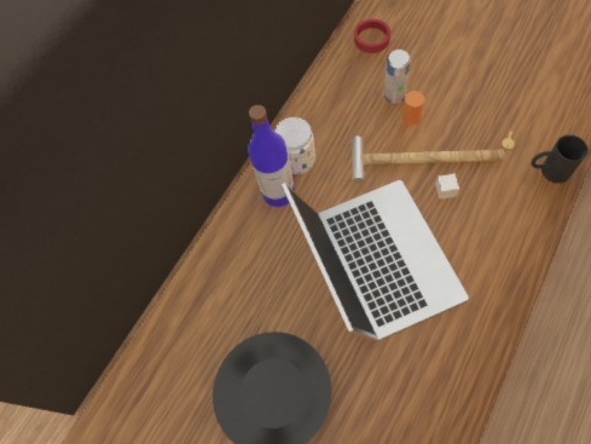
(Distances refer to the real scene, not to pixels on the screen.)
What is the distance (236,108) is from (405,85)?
70.7 cm

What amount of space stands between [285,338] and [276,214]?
11.29 inches

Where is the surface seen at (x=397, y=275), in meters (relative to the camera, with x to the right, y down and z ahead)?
(0.212, 0.111, 1.099)

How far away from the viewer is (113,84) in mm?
1224

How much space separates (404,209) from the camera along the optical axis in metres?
1.161

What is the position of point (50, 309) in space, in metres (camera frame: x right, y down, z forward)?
(-0.619, 0.220, 1.363)

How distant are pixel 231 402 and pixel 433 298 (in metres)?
0.450

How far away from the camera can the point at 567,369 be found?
65.3 cm

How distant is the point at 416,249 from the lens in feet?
3.671

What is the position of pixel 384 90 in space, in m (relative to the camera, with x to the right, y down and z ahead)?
(0.215, -0.316, 1.277)

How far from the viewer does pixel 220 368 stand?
1042mm

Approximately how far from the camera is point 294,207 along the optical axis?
0.988m

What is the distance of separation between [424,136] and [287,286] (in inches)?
19.05

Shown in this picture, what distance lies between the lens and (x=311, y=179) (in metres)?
1.229

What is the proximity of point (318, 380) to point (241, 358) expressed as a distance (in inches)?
6.29

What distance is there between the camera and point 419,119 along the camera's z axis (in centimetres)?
125.8

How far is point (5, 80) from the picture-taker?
38.57 inches
